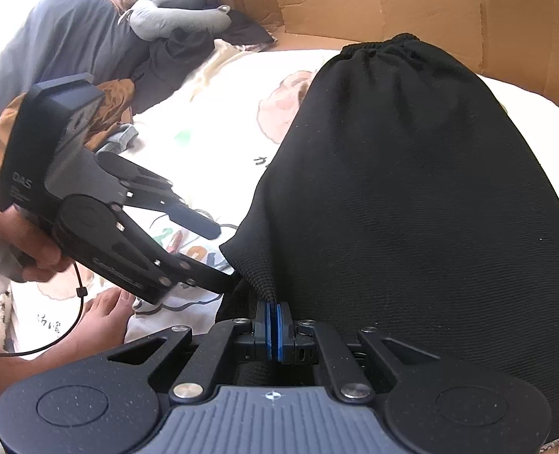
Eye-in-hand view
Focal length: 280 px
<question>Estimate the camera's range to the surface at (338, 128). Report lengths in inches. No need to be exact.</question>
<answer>approx. 12 inches</answer>
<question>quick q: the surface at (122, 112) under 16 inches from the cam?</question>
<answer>no</answer>
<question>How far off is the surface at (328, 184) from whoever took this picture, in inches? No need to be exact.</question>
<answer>approx. 11 inches</answer>
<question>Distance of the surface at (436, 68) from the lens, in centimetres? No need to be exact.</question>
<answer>approx. 32 centimetres</answer>
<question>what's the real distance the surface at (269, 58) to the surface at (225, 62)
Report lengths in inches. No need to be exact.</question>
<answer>approx. 4 inches</answer>
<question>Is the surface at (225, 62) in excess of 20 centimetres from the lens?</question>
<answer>yes</answer>
